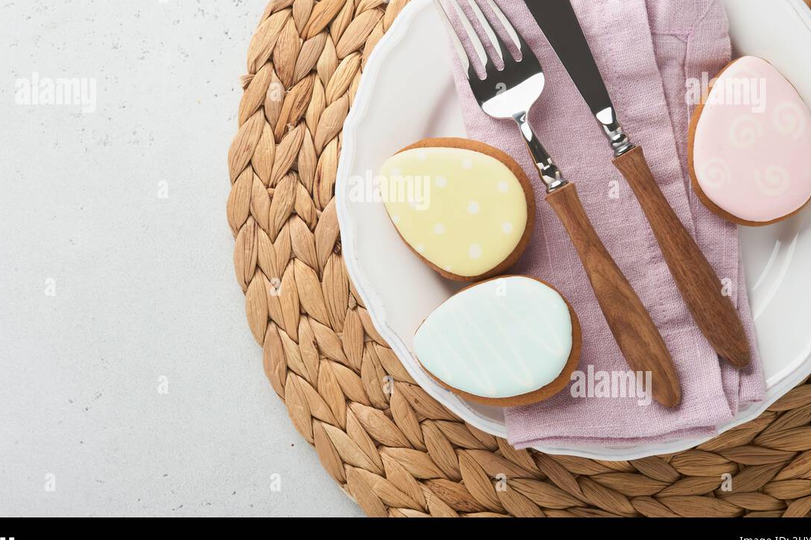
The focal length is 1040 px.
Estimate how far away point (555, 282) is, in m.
0.454
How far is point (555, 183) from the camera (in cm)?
44.5
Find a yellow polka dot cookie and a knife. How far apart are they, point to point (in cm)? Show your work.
Yellow polka dot cookie: pixel (460, 206), depth ≈ 44.1 cm
Knife: pixel (588, 83), depth ≈ 44.9 cm
Gap in the image plane ≈ 7.7 cm
Depth gap = 44.9 - 44.1 = 0.8 cm
Straight-line distance = sqrt(gap in the image plane^2 + depth gap^2) = sqrt(7.7^2 + 0.8^2) = 7.7 cm
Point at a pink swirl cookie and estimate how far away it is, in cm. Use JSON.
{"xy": [753, 146], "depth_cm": 43.5}
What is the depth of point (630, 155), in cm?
43.9
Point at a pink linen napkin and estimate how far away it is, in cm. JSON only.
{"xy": [646, 91], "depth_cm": 44.9}
